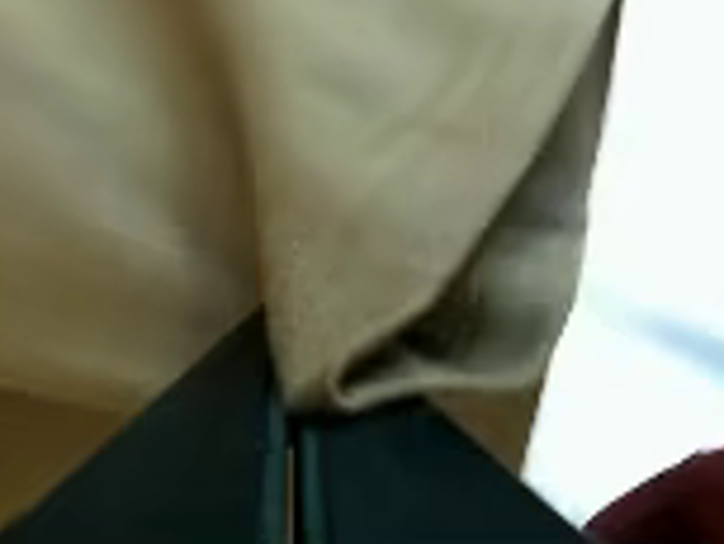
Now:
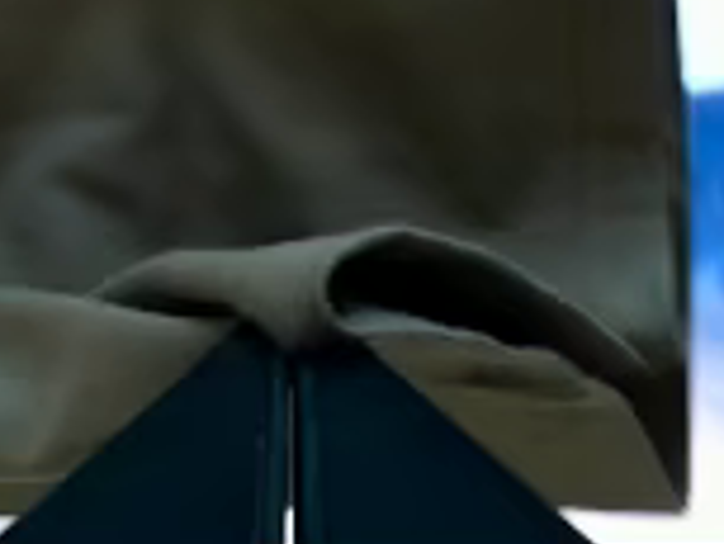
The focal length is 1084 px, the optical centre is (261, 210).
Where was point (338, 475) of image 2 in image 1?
on the gripper
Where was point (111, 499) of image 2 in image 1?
on the gripper
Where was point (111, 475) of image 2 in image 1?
on the gripper
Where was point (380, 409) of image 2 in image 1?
on the gripper
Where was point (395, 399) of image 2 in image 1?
on the gripper
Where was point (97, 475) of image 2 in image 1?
on the gripper
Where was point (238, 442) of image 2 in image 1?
on the gripper
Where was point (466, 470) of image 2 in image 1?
on the gripper
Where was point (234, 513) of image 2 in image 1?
on the gripper
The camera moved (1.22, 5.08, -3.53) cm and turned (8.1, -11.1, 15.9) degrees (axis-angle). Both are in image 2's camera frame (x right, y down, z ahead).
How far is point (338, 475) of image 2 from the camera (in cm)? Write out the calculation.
In image 1: it moves with the camera, so can't triangulate
Depth ≈ 11.1 cm
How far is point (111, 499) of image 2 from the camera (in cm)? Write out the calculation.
In image 1: it moves with the camera, so can't triangulate
Depth ≈ 10.5 cm
